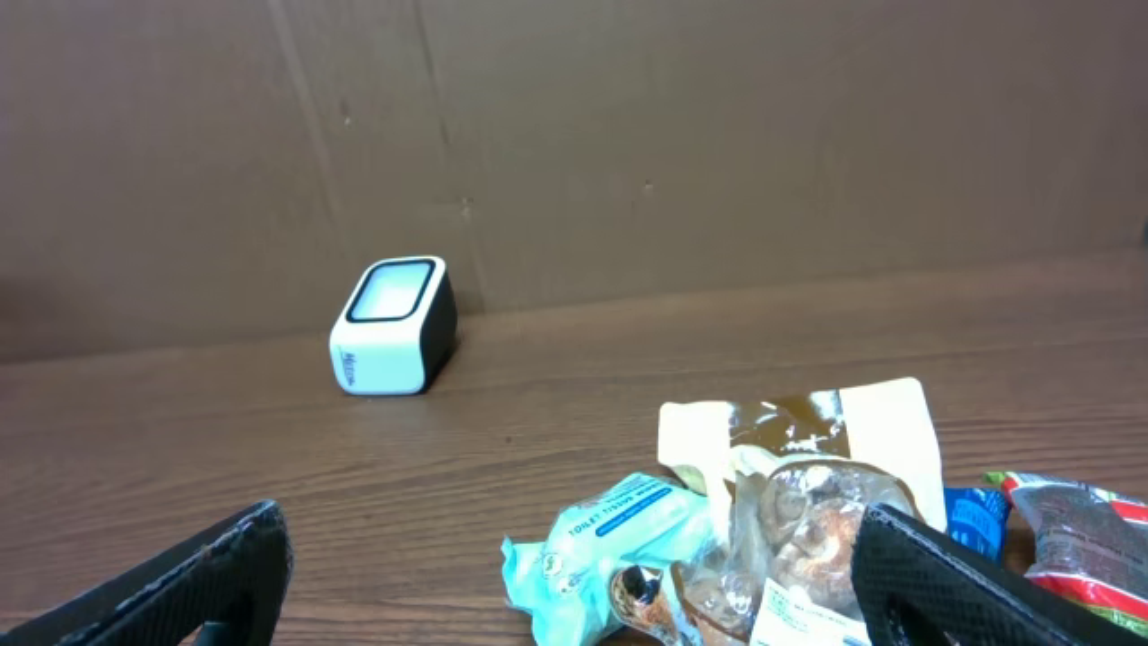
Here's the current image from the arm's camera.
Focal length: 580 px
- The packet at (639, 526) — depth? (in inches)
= 11.4
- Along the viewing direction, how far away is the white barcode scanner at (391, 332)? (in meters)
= 0.501
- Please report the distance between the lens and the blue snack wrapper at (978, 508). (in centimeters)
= 26.6
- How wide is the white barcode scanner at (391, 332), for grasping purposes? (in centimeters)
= 11.3
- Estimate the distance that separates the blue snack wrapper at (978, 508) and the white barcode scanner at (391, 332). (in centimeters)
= 42.1
